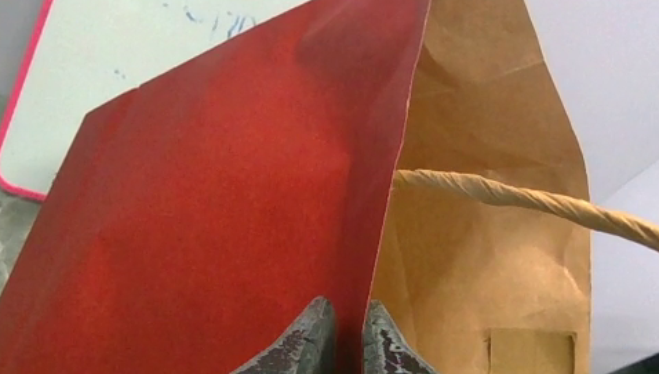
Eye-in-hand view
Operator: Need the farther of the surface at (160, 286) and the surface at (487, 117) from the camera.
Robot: The surface at (487, 117)
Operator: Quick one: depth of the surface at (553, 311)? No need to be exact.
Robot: Approx. 0.27 m
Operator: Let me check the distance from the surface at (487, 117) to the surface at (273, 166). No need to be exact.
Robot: Approx. 0.13 m
